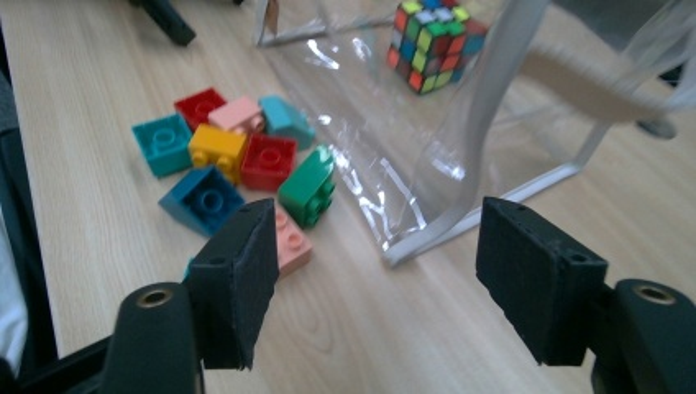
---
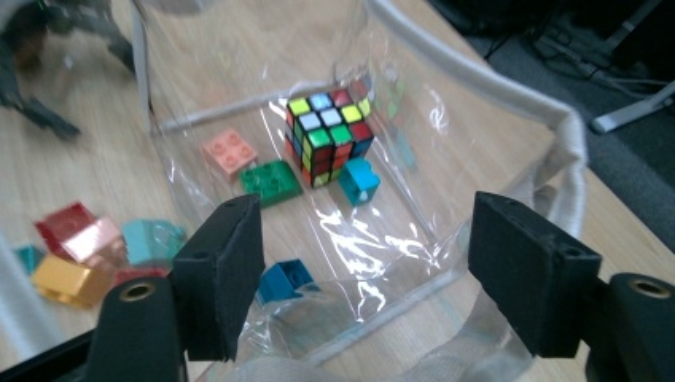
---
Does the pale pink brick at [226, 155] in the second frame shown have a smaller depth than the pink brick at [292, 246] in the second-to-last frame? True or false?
False
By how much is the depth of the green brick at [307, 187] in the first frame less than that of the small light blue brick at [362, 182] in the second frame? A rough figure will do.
8 centimetres
